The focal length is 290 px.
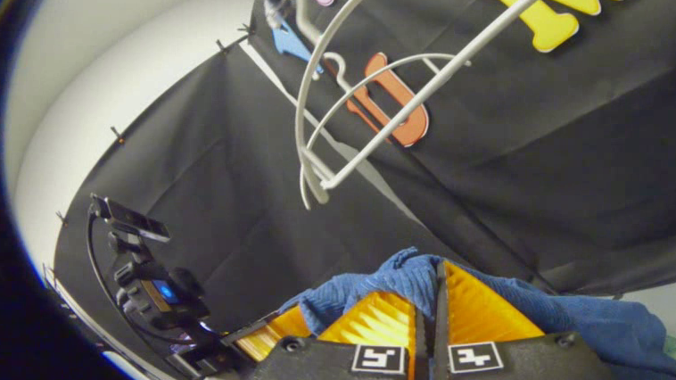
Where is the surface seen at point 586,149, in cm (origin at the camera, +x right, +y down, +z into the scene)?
(52.7, -8.5, 43.9)

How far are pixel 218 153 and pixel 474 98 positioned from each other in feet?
3.98

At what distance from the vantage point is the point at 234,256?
123.6 centimetres

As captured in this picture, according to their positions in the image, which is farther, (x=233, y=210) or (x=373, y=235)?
(x=233, y=210)

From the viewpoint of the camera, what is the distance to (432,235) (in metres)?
1.03

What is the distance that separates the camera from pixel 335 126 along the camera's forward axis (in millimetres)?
1083

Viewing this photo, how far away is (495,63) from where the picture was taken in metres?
0.47

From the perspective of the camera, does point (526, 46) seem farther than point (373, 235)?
No

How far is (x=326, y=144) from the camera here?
3.468ft

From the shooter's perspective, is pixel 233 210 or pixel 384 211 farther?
pixel 233 210

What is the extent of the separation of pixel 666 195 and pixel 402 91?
0.79m

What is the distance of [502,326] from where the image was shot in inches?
3.20

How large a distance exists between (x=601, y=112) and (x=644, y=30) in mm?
221

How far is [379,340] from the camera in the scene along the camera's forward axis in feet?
0.30

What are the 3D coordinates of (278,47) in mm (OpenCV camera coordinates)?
(-277, -612, 999)

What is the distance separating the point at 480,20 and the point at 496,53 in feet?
0.28

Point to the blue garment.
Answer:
(612,328)

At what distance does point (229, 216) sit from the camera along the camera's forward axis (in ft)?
4.25
